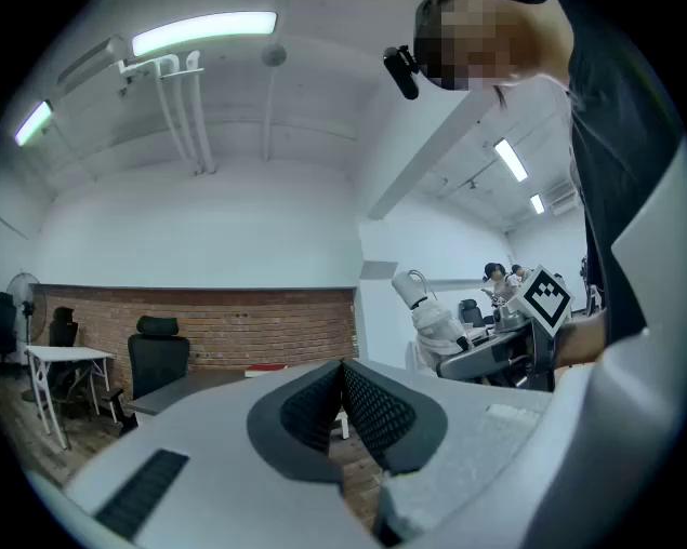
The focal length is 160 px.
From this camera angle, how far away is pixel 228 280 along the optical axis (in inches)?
50.19

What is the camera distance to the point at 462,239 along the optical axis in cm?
274.8

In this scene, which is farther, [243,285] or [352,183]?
[352,183]

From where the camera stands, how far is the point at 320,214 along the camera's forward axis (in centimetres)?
179.0

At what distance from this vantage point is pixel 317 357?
1.471 meters

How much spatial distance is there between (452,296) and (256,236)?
2.849 m

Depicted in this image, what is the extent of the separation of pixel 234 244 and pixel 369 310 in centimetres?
145.8

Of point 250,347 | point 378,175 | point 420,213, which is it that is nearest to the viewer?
point 250,347

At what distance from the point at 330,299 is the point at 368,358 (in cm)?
69.4

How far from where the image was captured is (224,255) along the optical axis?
4.318 feet

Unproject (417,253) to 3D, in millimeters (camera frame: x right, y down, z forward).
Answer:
(1017, -294, 2143)

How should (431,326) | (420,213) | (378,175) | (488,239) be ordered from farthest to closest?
1. (488,239)
2. (420,213)
3. (378,175)
4. (431,326)

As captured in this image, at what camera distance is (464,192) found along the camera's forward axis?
2.647 m

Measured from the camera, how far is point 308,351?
1.460 m

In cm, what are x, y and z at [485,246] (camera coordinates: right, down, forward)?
(329.6, -64.9, 308.6)

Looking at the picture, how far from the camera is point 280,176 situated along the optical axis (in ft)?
5.856

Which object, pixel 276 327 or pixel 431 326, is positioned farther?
pixel 276 327

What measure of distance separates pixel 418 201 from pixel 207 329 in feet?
11.114

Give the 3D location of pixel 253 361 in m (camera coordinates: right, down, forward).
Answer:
(-0.809, 0.785, 1.266)

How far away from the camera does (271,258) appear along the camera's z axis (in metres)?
1.460

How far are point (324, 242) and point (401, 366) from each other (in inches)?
60.70

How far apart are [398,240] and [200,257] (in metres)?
2.244

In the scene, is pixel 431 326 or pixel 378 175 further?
pixel 378 175
